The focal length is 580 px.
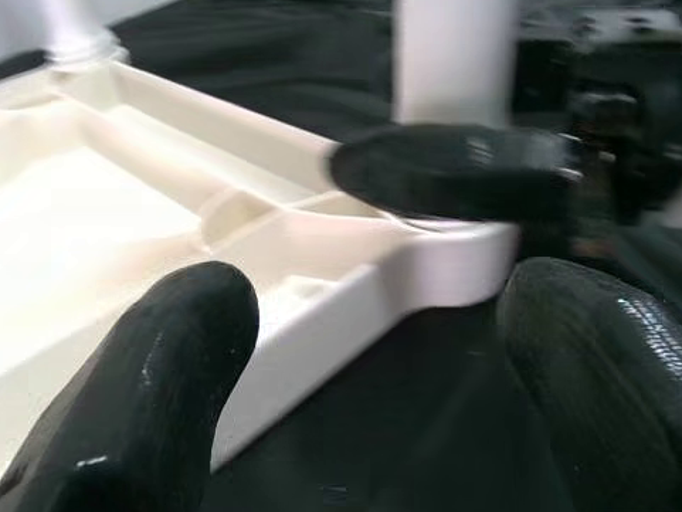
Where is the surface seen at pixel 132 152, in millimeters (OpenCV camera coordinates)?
(-119, -58, 322)

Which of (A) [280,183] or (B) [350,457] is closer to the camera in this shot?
(B) [350,457]

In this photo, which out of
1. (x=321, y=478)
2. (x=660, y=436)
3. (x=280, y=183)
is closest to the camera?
(x=660, y=436)

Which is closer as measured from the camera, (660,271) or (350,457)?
(350,457)

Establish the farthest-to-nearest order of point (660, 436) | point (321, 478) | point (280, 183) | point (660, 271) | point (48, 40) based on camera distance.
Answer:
1. point (48, 40)
2. point (280, 183)
3. point (660, 271)
4. point (321, 478)
5. point (660, 436)

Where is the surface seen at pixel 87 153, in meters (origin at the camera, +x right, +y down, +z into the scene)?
(-0.157, -0.063, 0.350)

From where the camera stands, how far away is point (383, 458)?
7.13 inches

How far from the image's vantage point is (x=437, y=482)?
0.572 ft

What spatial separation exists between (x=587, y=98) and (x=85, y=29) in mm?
354

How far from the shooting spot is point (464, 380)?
0.203 metres

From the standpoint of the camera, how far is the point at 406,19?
189mm

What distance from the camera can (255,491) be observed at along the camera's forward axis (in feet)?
0.572

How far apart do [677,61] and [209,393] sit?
0.153 metres

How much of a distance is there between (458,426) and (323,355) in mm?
50

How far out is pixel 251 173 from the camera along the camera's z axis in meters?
0.309

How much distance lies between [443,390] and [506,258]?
51mm

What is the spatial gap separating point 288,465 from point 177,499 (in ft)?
0.394

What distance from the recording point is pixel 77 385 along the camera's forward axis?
0.065 m

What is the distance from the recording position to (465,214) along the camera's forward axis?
16.5cm

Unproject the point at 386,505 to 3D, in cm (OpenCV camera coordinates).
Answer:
(1.3, 7.3, 16.8)

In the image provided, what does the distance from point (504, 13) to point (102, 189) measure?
9.21 inches

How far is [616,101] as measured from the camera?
0.539 ft
